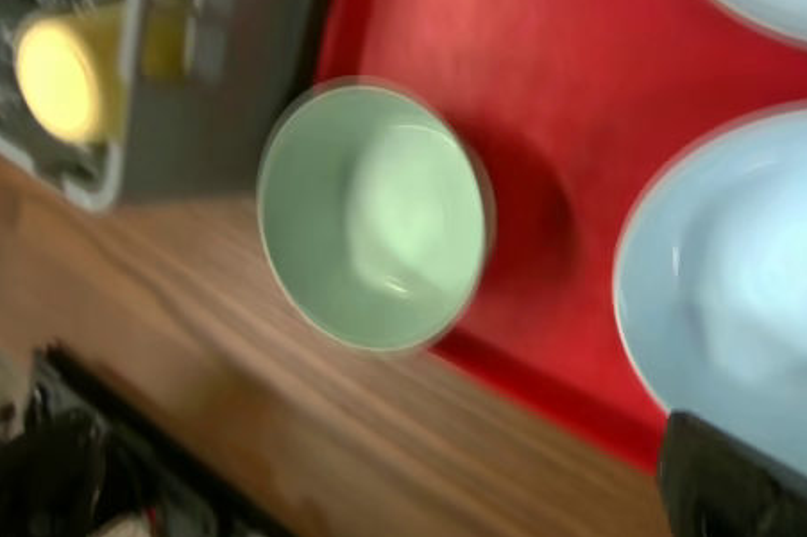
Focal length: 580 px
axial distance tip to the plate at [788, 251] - 12 cm
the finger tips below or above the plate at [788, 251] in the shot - below
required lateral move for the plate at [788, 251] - right
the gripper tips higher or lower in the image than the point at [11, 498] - higher
